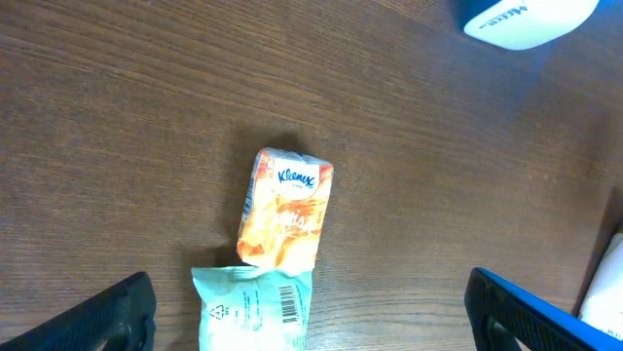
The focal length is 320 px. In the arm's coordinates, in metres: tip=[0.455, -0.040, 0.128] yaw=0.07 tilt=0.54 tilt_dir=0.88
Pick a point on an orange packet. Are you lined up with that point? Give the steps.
Orange packet: pixel (286, 201)
Spot straight below the gripper: (239, 213)
Gap right in the picture ≈ 0.028 m
Gap up in the picture ≈ 0.009 m
Picture right, in the arm's axes = (cos(yaw), sin(yaw)) = (cos(0.07), sin(0.07)) = (0.998, 0.070)
Picture up, in the arm's axes = (-sin(yaw), cos(yaw)) = (-0.070, 0.998)
Move = gap right · picture right + gap up · picture up = 0.028 · (0.998, 0.070) + 0.009 · (-0.070, 0.998) = (0.027, 0.011) m
Goal = tip + move = (0.455, -0.040) + (0.027, 0.011) = (0.482, -0.029) m
Distance to move = √(0.027² + 0.011²) = 0.029 m
Lined up (within 0.02 m)? 0.029 ≥ 0.02, so no
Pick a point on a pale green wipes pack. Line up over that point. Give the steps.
Pale green wipes pack: pixel (256, 300)
Spot straight below the gripper: (239, 213)
Gap right in the picture ≈ 0.007 m
Gap up in the picture ≈ -0.055 m
Picture right, in the arm's axes = (cos(yaw), sin(yaw)) = (cos(0.07), sin(0.07)) = (0.998, 0.070)
Picture up, in the arm's axes = (-sin(yaw), cos(yaw)) = (-0.070, 0.998)
Move = gap right · picture right + gap up · picture up = 0.007 · (0.998, 0.070) + (-0.055) · (-0.070, 0.998) = (0.011, -0.054) m
Goal = tip + move = (0.455, -0.040) + (0.011, -0.054) = (0.466, -0.094) m
Distance to move = √(0.011² + (-0.054)²) = 0.055 m
Lined up before the move (within 0.02 m)? 0.055 ≥ 0.02, so no
